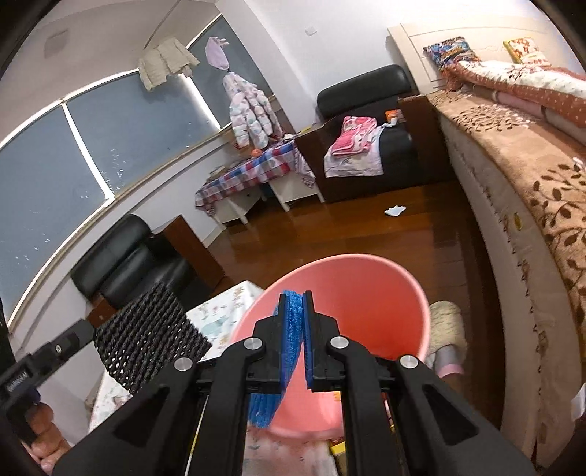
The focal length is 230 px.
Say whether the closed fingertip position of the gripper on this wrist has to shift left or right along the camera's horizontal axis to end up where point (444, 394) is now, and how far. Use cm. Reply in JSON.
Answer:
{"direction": "right", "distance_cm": 4.5}

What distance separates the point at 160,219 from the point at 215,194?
586 millimetres

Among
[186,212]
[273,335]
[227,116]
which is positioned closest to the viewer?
[273,335]

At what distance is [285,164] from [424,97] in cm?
105.4

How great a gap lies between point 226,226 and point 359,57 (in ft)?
7.12

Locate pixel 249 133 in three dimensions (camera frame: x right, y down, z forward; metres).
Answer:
(-0.383, -0.927, 1.767)

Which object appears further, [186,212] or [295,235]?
[186,212]

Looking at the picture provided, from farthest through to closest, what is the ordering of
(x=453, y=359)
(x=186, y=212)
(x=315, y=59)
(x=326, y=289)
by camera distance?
(x=186, y=212), (x=315, y=59), (x=453, y=359), (x=326, y=289)

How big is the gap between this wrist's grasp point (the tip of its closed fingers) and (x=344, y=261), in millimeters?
165

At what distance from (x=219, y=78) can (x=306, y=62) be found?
3.606 feet

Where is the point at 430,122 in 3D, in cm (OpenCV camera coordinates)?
(74.3, -64.8, 94.3)

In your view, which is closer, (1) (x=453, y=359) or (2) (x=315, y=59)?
(1) (x=453, y=359)

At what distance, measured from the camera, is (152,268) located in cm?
138.0

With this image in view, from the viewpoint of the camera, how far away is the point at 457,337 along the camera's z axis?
424mm

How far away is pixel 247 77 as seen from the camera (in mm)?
1844

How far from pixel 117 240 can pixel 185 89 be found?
194.6 cm

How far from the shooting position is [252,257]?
162.0cm

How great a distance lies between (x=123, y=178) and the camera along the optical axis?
5.006 feet

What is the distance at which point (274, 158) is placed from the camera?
5.159 feet

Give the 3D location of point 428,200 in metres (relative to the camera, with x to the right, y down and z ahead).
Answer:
(0.743, -0.227, 1.078)

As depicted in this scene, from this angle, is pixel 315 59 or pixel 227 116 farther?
pixel 227 116

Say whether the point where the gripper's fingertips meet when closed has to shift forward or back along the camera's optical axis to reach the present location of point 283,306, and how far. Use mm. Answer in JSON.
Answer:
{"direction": "back", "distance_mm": 23}

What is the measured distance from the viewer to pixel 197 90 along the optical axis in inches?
84.87

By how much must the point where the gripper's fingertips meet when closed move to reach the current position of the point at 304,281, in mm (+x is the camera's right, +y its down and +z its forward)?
(13, 18, 176)

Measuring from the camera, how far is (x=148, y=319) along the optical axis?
154mm

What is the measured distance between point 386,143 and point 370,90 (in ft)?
2.01

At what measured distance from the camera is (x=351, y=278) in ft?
0.94
